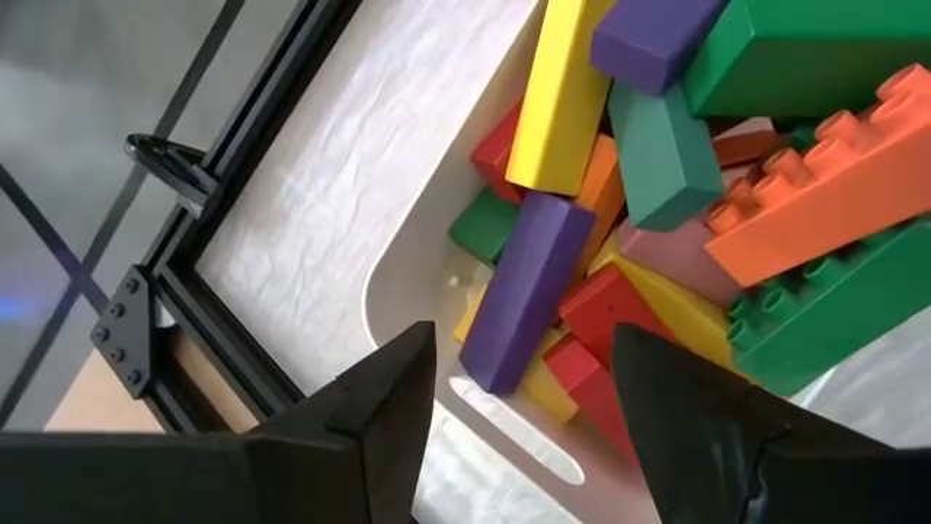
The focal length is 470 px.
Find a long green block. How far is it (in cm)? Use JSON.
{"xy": [671, 173], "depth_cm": 13.2}
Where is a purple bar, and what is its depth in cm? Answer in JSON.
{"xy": [528, 284], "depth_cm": 16.6}
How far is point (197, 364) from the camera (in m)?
0.295
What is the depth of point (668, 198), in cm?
13.3
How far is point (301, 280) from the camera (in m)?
0.278
